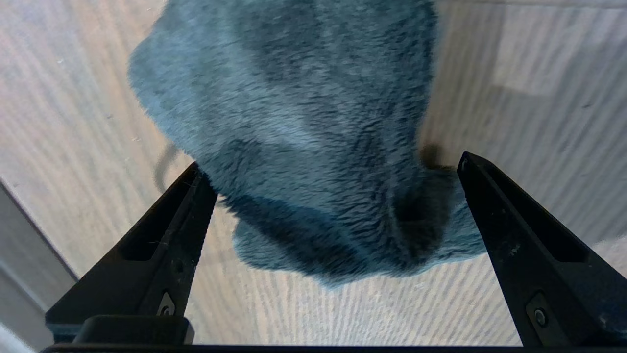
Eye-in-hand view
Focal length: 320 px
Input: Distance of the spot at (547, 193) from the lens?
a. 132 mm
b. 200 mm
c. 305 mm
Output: a
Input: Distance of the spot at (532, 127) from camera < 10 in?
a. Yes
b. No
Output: a
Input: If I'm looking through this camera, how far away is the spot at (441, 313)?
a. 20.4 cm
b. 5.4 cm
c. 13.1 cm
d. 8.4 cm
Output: a
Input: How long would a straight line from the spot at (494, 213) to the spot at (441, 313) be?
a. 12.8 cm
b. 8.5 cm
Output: a
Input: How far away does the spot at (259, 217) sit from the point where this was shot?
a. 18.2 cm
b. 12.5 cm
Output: b
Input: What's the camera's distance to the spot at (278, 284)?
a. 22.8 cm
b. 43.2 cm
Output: a
